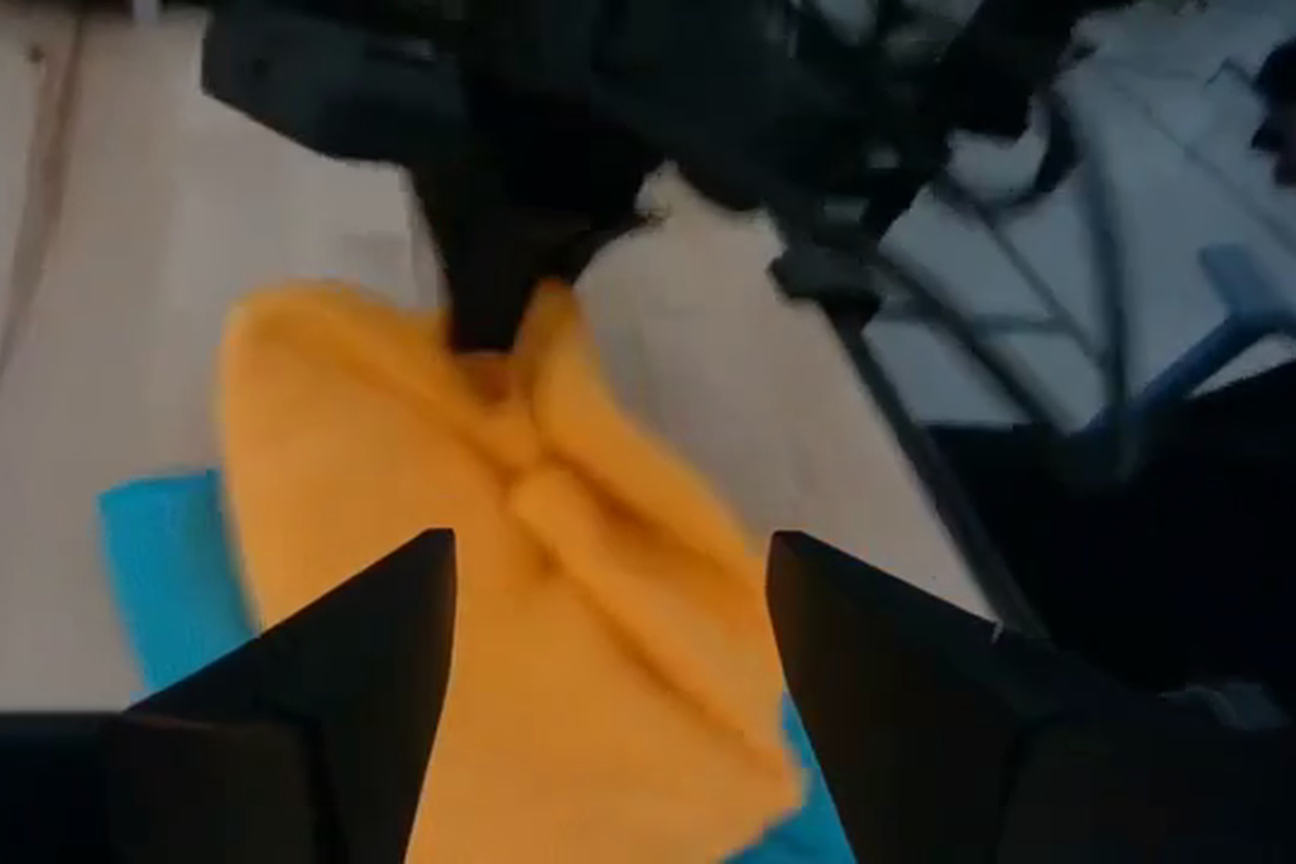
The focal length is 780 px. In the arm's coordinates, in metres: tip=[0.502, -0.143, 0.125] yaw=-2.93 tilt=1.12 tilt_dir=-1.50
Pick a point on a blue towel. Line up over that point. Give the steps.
Blue towel: pixel (159, 512)
Spot straight below the gripper: (483, 815)
Error right in the image ≈ -0.097 m
Error up in the image ≈ 0.072 m
Image right, in the arm's axes = (cos(yaw), sin(yaw)) = (cos(-2.93), sin(-2.93)) = (-0.978, -0.210)
Image up, in the arm's axes = (-sin(yaw), cos(yaw)) = (0.210, -0.978)
Move = error right * image right + error up * image up = -0.097 * (-0.978, -0.210) + 0.072 * (0.210, -0.978) = (0.110, -0.050) m
Goal = tip + move = (0.502, -0.143) + (0.110, -0.050) = (0.612, -0.193) m
Distance to move = sqrt(0.110^2 + (-0.050)^2) = 0.121 m
Lined up before moving (within 0.02 m)? 0.121 >= 0.02, so no
